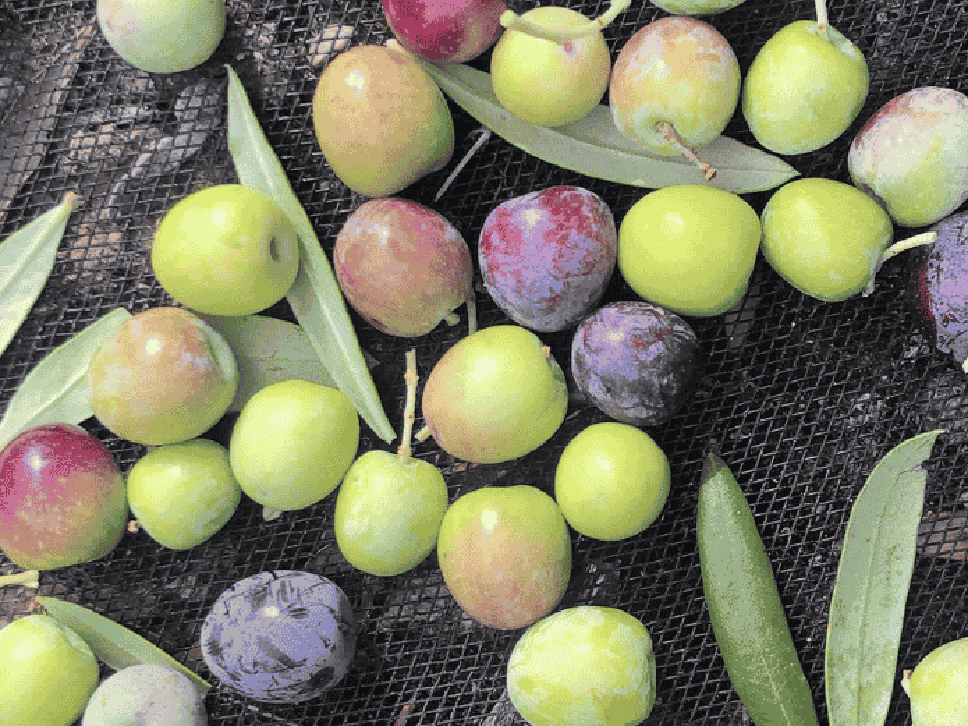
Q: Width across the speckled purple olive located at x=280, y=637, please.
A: 0.017 metres
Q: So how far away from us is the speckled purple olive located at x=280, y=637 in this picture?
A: 0.215 metres
